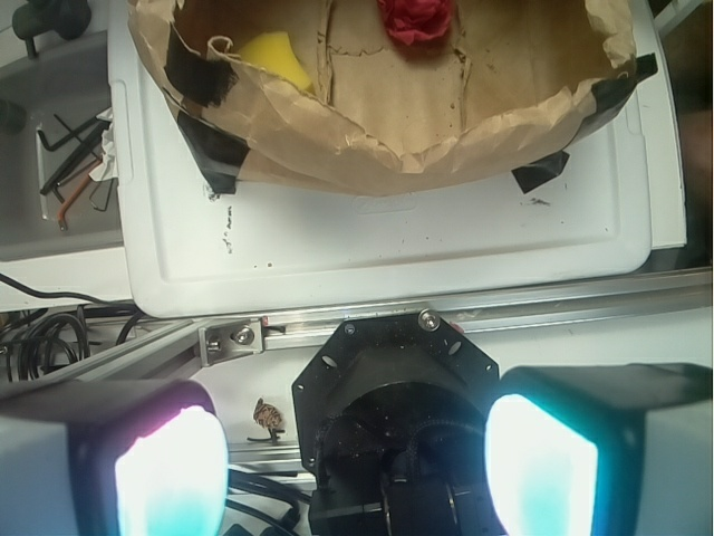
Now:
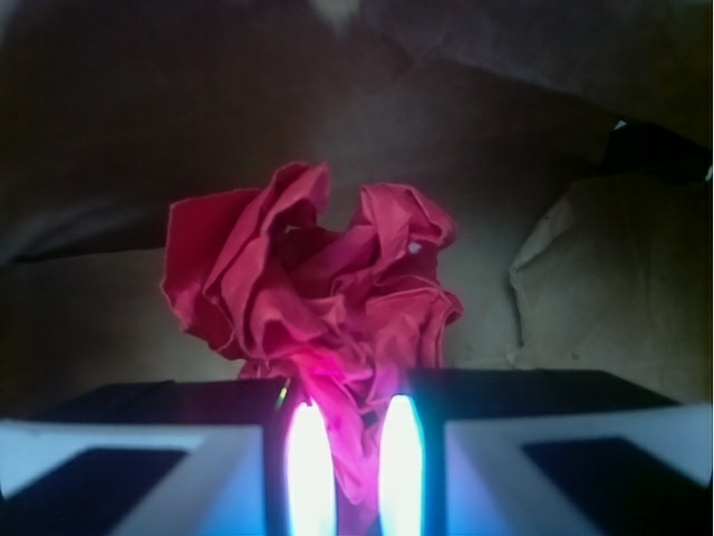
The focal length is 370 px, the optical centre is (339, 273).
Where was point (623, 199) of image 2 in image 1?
out of view
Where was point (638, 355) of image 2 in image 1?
[513, 61]
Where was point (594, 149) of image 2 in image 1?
out of view
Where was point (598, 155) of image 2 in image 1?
out of view
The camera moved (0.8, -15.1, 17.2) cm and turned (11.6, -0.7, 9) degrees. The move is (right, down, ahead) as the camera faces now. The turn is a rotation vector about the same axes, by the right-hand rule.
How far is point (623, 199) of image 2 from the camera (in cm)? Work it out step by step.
Same point in image 1: out of view, so can't triangulate
Depth ≈ 12.7 cm
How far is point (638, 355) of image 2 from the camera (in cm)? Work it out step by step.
Same point in image 1: (513, 61)
Lens distortion: too large to triangulate
Depth ≈ 12.2 cm
